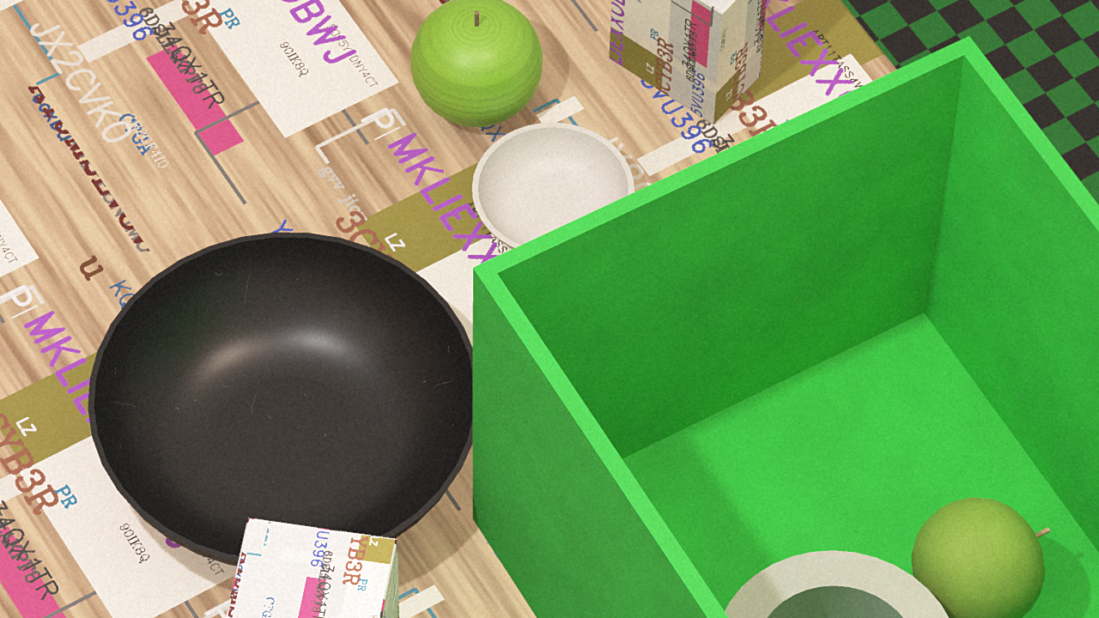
I'd like to know the distance between the bowl at (x=282, y=392) and point (x=416, y=60). -> 0.6 feet.
The bowl at (x=282, y=392) closer than 5 feet to the lens? Answer yes or no. -> No.
What distance is point (x=982, y=209) from the camera at? -> 7.0 feet.
In this photo, does point (x=859, y=14) lie less than 20 feet from the point the shot was taken from? Answer yes or no. -> Yes.
How far does point (x=847, y=441) lie from the point of view of this shot? -> 7.2 feet.
